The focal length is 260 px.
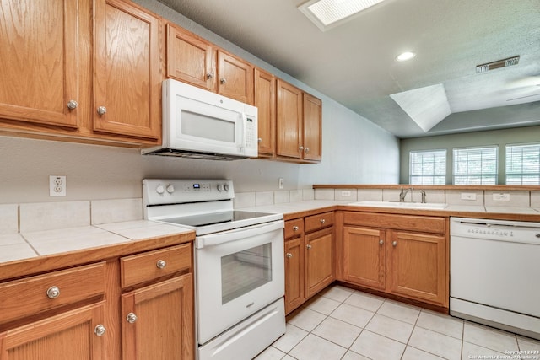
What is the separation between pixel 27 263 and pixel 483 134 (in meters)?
8.52

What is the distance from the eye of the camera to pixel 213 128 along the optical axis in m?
1.67

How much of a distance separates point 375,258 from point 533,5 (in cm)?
219

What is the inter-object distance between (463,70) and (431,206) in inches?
68.1

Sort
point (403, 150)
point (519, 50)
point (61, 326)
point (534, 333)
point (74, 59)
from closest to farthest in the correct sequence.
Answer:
point (61, 326) → point (74, 59) → point (534, 333) → point (519, 50) → point (403, 150)

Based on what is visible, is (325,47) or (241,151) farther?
(325,47)

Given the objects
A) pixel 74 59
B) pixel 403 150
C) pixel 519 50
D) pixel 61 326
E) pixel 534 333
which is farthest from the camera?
pixel 403 150

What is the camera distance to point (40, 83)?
3.42 ft

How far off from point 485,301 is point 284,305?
4.86 feet

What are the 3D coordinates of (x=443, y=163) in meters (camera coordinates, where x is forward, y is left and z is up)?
(7.15, -4.85, 0.45)

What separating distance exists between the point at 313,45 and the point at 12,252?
238cm

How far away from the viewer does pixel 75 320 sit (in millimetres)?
938

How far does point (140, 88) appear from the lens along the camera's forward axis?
1.36 m

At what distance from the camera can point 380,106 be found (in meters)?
4.22

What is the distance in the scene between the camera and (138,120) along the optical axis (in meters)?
1.36

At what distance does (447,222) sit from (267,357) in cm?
168

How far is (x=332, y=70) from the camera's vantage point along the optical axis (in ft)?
9.20

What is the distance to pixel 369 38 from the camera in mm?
2170

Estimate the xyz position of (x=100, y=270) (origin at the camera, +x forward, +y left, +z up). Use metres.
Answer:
(0.99, 0.66, -0.35)

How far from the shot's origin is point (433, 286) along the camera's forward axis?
2.09 m

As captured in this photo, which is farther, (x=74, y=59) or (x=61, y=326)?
(x=74, y=59)

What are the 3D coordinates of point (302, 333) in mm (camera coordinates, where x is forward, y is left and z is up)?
(1863, -237, -1118)

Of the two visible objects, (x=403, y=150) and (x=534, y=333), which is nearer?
(x=534, y=333)
